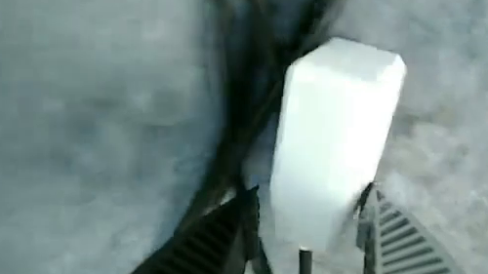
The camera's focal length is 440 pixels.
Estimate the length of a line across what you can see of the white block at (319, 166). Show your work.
Real span: about 6.4 cm
Edges: (298, 245), (354, 42)
Apparent span = sqrt((354 - 298)^2 + (245 - 42)^2) = 211 px
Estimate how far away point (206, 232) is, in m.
0.11
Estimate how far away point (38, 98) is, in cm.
13.6
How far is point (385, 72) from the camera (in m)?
0.12
